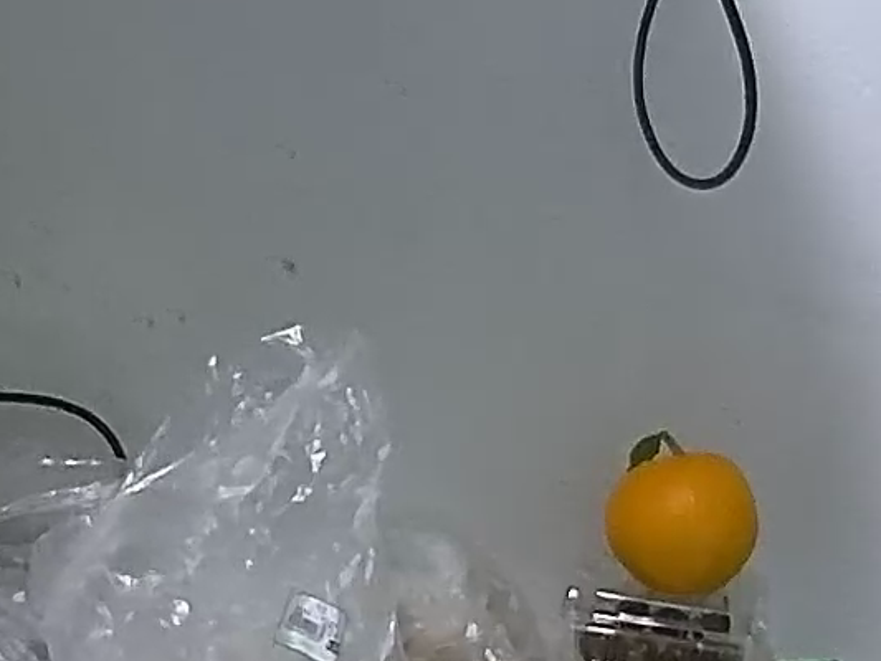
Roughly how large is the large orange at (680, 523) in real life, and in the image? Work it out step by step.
Actual span ≈ 9.3 cm
Opposite edges: (654, 593), (708, 451)
Apparent span = sqrt((708 - 654)^2 + (593 - 451)^2) = 152 px
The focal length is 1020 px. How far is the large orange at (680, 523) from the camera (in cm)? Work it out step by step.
Depth = focal length * actual span / apparent span = 1020 * 9.3 / 152 = 62.4 cm
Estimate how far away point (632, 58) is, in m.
0.637
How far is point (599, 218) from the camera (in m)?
0.671
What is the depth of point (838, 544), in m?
0.686
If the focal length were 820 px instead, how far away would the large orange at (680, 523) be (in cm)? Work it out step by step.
Depth = focal length * actual span / apparent span = 820 * 9.3 / 152 = 50.2 cm
